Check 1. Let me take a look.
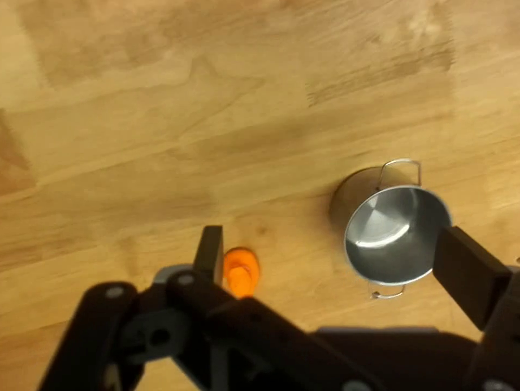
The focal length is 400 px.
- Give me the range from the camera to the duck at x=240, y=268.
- The duck at x=240, y=268 sits 14.7 inches from the camera.
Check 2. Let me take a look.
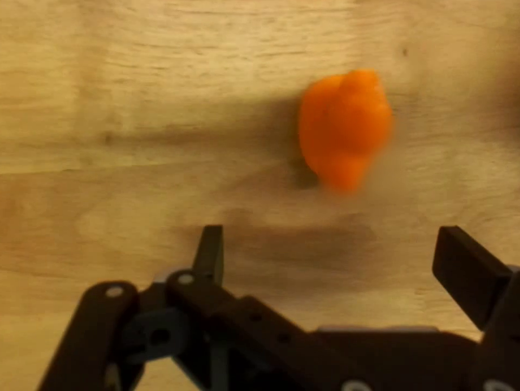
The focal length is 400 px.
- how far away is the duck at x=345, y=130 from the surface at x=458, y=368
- As the crow flies, the surface at x=458, y=368 to the duck at x=345, y=130 is 3.3 inches.
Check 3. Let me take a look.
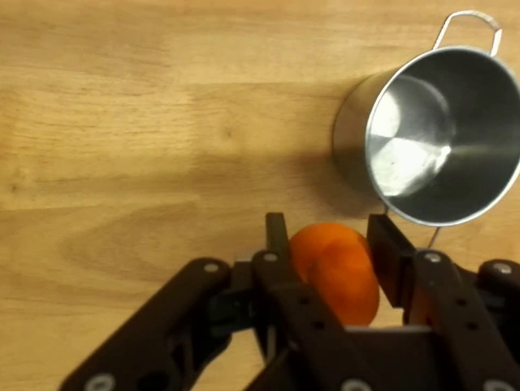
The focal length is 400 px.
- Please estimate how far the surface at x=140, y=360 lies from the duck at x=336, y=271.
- The actual distance between the surface at x=140, y=360 and the duck at x=336, y=271 is close to 3.1 inches.
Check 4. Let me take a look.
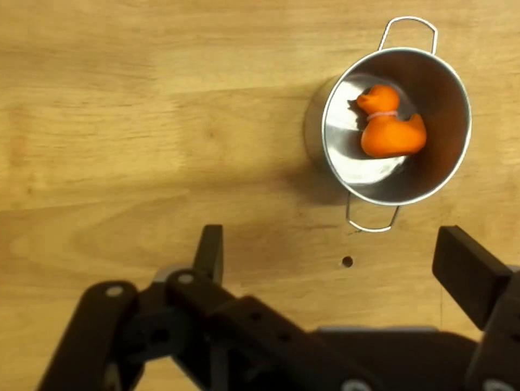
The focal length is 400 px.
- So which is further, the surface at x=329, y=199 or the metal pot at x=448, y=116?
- From the camera's viewpoint, the farther of the surface at x=329, y=199 and the metal pot at x=448, y=116 is the surface at x=329, y=199.
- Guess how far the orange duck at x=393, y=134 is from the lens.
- From the lens, the orange duck at x=393, y=134 is about 11.3 inches away.
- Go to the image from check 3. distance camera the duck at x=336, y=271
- Relative to the camera, the duck at x=336, y=271 sits at a depth of 5.5 inches.
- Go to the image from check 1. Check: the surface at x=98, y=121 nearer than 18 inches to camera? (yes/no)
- yes
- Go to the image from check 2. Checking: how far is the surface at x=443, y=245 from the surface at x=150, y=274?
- The surface at x=443, y=245 and the surface at x=150, y=274 sit about 5.4 inches from each other.
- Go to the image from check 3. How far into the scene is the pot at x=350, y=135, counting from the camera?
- The photo places the pot at x=350, y=135 at a depth of 9.4 inches.
